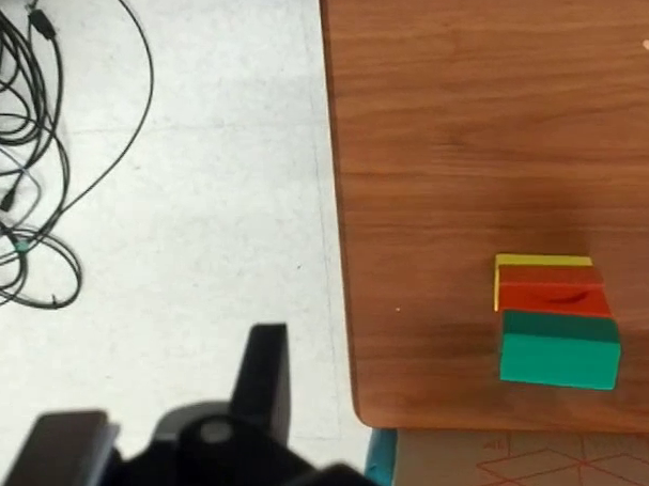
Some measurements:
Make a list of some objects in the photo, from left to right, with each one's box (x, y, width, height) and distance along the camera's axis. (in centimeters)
green block: [499, 311, 122, 79], 43.6 cm
red block: [499, 266, 114, 51], 47.8 cm

